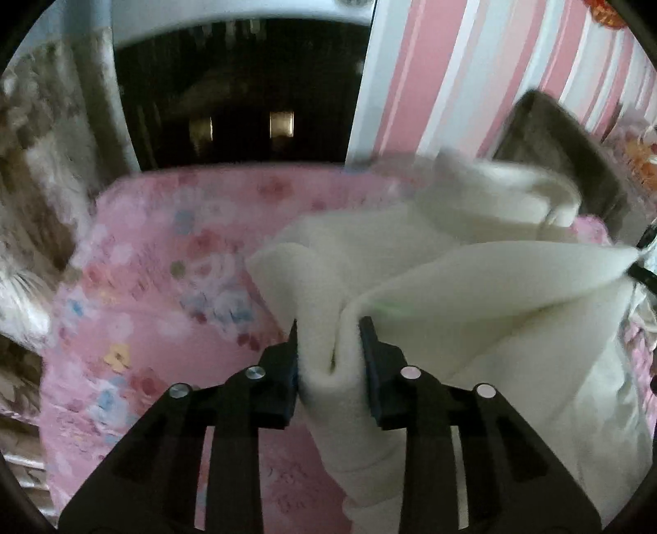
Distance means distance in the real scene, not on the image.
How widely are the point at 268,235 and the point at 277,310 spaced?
0.249ft

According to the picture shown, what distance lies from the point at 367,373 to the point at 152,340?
0.14 meters

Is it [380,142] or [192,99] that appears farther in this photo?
[380,142]

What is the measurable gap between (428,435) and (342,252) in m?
0.15

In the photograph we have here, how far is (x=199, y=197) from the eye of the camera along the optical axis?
217 millimetres

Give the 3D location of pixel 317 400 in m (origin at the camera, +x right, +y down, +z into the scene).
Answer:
(-0.004, 0.051, 0.084)

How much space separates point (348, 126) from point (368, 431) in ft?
1.26

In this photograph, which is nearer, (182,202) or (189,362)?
(189,362)

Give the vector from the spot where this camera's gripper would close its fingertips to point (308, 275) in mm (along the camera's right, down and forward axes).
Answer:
(-10, -29, 7)

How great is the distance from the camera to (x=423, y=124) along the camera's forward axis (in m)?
0.65

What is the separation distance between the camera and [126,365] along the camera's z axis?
0.12 m

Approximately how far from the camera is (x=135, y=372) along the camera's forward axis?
0.12 m

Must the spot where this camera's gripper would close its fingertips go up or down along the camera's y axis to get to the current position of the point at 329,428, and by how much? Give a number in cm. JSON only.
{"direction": "down", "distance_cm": 3.0}

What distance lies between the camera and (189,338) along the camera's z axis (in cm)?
14.5

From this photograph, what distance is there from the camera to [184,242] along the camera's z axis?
0.19 meters

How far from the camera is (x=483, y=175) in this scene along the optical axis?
0.591 ft

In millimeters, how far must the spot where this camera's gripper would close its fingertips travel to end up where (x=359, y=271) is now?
64

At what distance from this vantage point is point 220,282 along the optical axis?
0.565 ft

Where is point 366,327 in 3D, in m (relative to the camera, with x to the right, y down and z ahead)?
(0.017, 0.029, 0.111)

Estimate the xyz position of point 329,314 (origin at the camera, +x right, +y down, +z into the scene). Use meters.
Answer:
(0.000, 0.024, 0.119)

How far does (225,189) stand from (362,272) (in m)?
0.15

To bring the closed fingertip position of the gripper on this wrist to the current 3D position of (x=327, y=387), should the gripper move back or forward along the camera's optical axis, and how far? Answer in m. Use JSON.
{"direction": "back", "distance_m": 0.045}

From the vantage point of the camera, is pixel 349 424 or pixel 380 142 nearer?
pixel 349 424

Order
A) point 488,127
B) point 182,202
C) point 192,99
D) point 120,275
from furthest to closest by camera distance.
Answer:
1. point 488,127
2. point 192,99
3. point 182,202
4. point 120,275

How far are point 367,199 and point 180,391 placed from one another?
227mm

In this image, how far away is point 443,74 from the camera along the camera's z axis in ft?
1.65

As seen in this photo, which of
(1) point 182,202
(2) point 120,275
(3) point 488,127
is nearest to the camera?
(2) point 120,275
